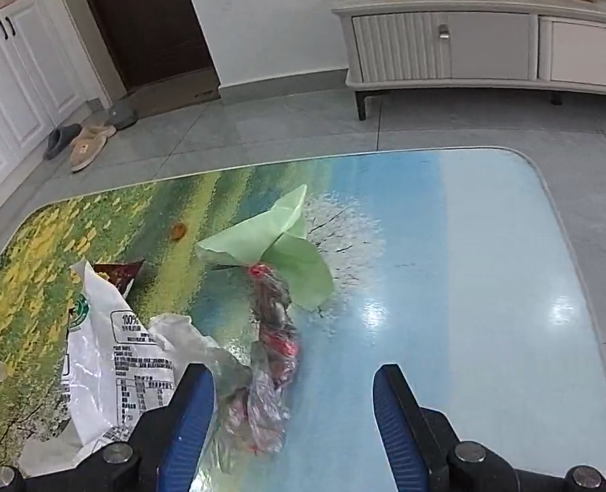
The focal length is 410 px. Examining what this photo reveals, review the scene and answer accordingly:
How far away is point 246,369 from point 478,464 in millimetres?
165

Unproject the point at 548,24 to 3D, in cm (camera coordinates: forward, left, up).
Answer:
(97.5, -76.1, 70.1)

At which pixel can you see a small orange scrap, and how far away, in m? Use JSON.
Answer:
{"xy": [180, 229], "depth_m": 0.344}

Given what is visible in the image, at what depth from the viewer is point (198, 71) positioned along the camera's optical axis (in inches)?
89.10

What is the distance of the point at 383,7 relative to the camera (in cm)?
107.3

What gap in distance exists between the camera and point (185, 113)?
183.9 centimetres

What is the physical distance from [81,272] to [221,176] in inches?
7.92

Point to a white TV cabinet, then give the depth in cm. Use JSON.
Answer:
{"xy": [534, 49], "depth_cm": 104.6}

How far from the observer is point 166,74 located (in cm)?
233.9

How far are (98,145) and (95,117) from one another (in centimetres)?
61.0

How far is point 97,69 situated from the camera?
218.0cm

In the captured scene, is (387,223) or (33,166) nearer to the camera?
(387,223)

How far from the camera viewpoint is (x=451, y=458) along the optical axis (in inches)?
2.84

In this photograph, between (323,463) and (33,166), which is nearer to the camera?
(323,463)

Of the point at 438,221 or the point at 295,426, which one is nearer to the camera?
the point at 295,426

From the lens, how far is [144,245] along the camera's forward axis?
0.345 m

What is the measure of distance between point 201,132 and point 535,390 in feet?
5.337

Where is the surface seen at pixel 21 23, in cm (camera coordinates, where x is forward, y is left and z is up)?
(167.6, 158.4, 130.8)

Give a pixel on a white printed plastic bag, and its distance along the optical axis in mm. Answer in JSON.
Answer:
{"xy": [113, 360], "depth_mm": 211}

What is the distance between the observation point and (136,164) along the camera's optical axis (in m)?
1.563
